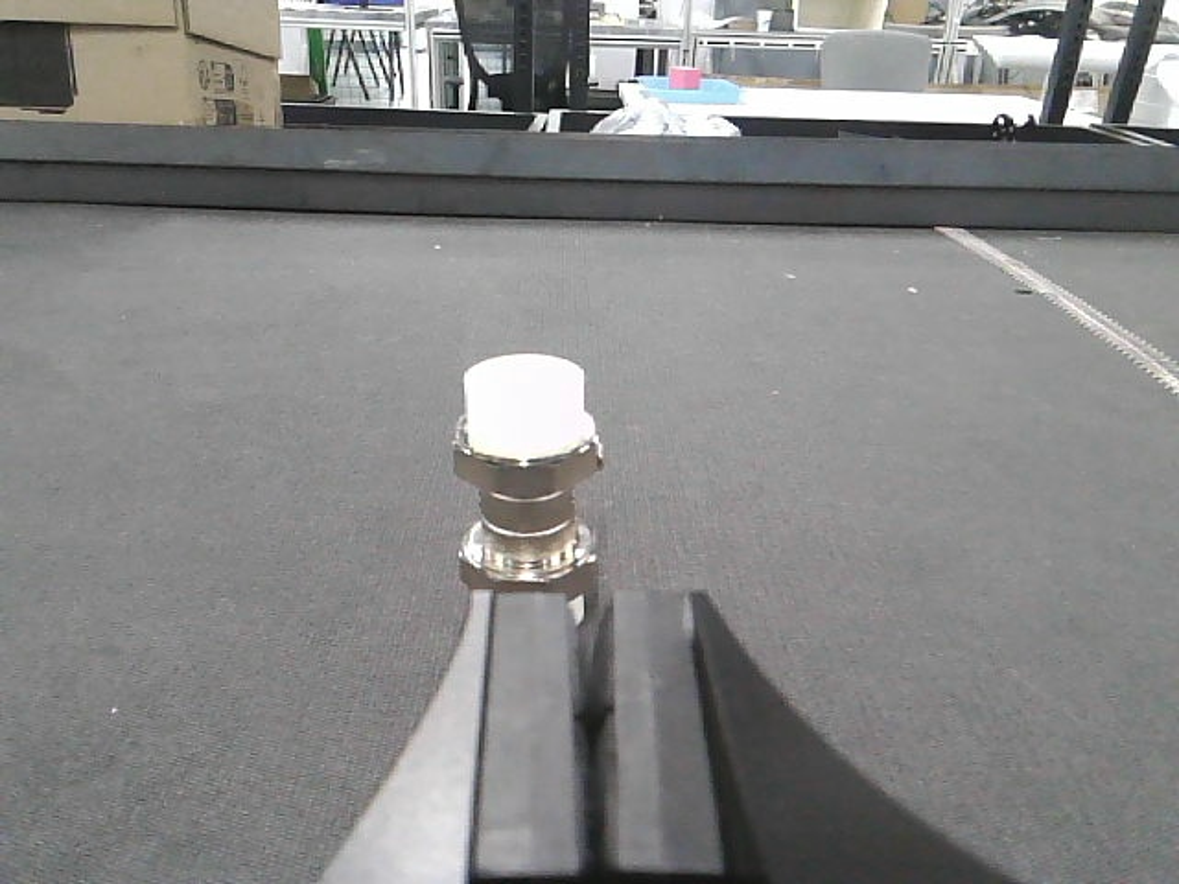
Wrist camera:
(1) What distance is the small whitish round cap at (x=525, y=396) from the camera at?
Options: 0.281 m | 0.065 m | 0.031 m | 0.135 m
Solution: 0.281 m
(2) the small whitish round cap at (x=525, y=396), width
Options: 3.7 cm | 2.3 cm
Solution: 3.7 cm
